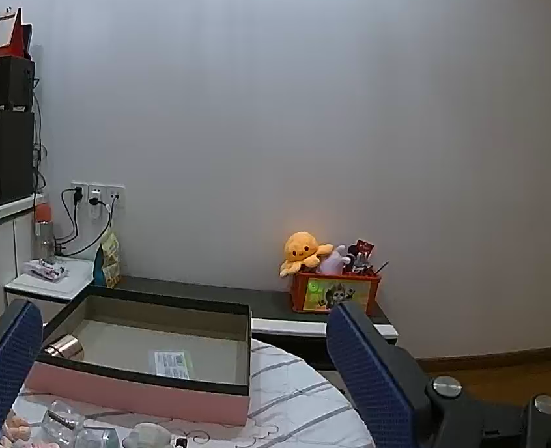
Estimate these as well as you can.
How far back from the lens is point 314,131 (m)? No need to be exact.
1.54 m or so.
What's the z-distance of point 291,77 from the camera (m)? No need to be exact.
It's 1.49 m away.
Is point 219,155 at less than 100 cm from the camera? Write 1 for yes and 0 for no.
0
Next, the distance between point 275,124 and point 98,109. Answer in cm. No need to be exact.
Around 71 cm.
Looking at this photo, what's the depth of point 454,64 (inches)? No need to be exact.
Depth: 61 in.
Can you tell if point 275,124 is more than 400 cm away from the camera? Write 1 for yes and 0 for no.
0
